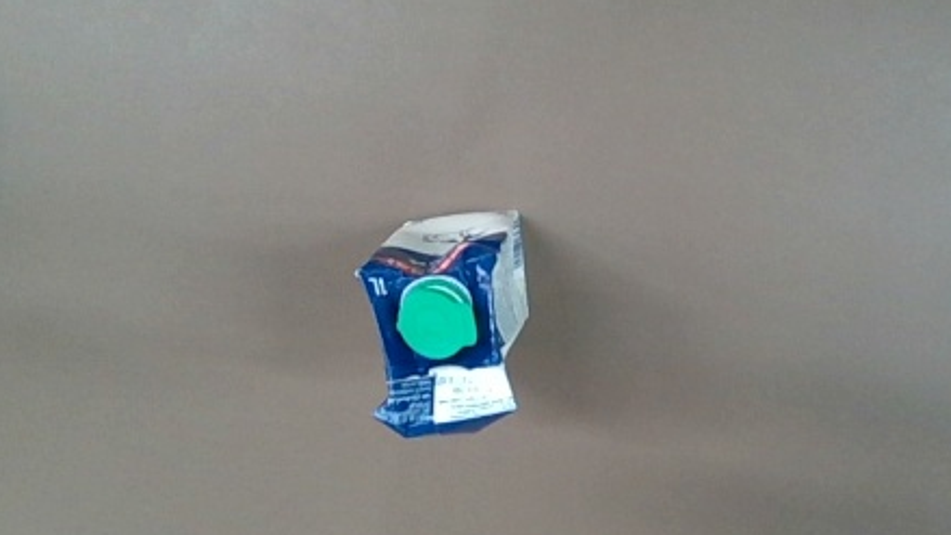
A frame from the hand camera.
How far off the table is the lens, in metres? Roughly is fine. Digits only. 0.53
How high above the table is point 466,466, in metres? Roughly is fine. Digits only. 0.00
